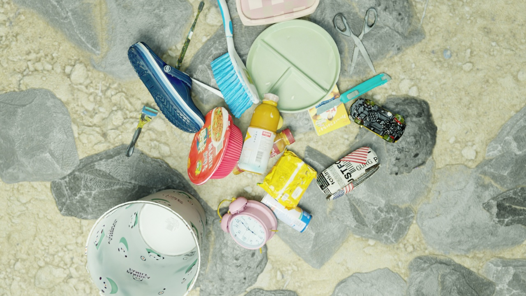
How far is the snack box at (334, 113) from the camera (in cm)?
94.7
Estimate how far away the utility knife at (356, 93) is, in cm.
93.0
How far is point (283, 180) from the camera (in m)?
0.916
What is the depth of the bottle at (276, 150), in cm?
94.4
